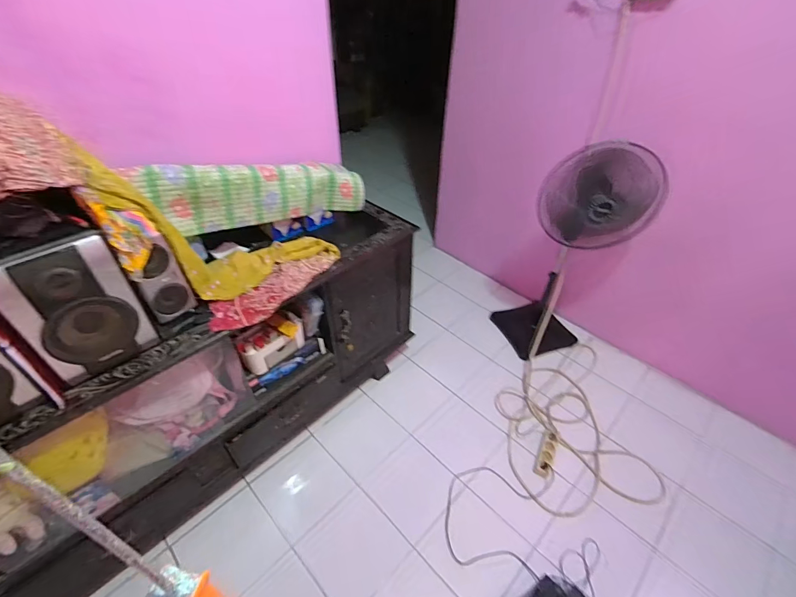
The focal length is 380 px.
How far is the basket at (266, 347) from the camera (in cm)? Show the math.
Opposite edges: (241, 361), (302, 323)
Real size ≈ 24.5 cm
Size in pixels = √((302 − 241)² + (361 − 323)²) = 72 px
Distance from the camera = focal length × real size ÷ size in pixels = 380 × 24.5 ÷ 72 = 129.3 cm
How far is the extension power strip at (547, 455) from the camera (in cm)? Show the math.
Opposite edges: (551, 432), (541, 477)
Real size ≈ 18.3 cm
Size in pixels = √((551 − 541)² + (477 − 432)²) = 46 px
Distance from the camera = focal length × real size ÷ size in pixels = 380 × 18.3 ÷ 46 = 151.2 cm
